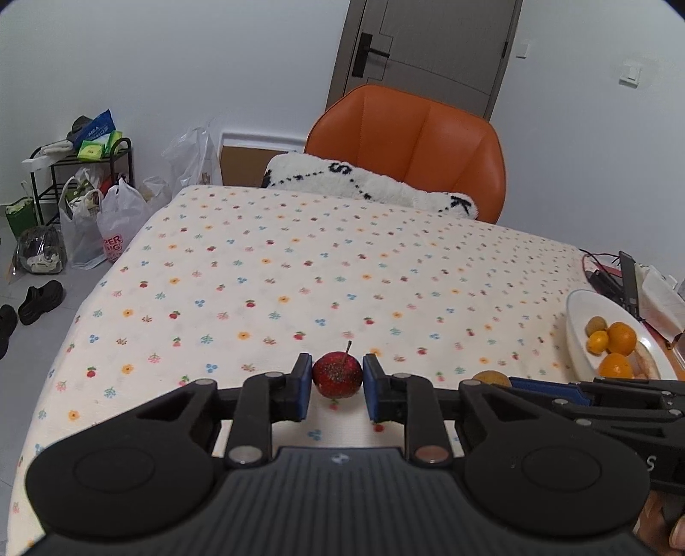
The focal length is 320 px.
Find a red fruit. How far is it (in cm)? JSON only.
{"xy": [336, 373], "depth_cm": 14.4}
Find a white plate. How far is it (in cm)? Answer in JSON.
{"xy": [583, 303], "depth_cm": 28.0}
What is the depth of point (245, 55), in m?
1.149
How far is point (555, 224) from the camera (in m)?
1.068
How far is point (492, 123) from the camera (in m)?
1.431
